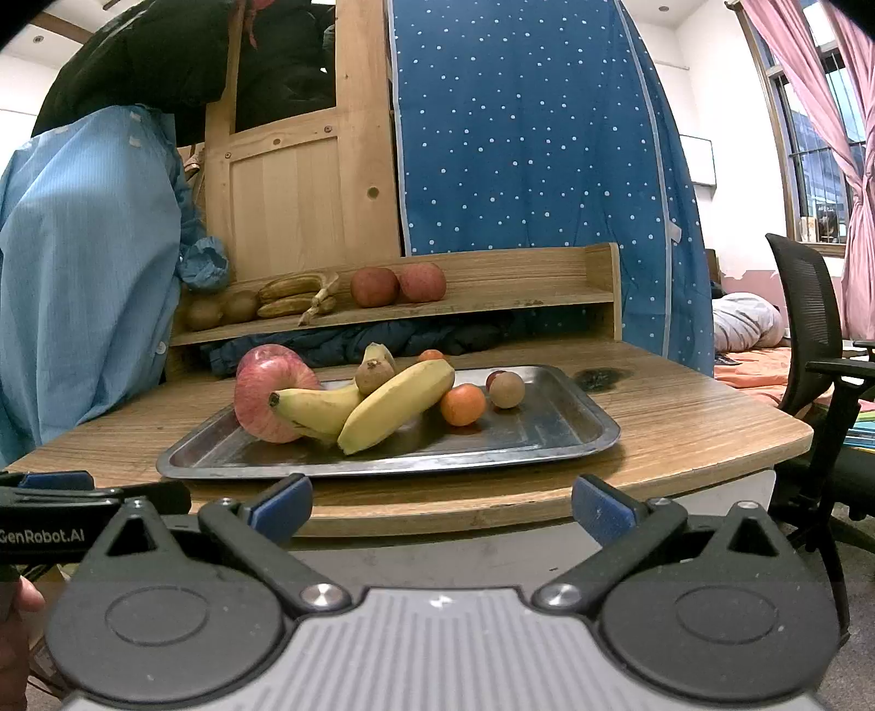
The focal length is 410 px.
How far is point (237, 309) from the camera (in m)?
0.57
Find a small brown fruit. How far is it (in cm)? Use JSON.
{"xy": [507, 390], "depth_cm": 30.3}
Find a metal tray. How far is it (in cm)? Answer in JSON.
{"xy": [579, 421], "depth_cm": 25.8}
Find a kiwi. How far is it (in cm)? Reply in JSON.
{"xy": [373, 373], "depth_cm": 29.1}
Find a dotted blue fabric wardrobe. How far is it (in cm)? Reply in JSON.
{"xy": [536, 137], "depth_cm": 55.1}
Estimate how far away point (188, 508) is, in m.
0.15
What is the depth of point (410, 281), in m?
0.55
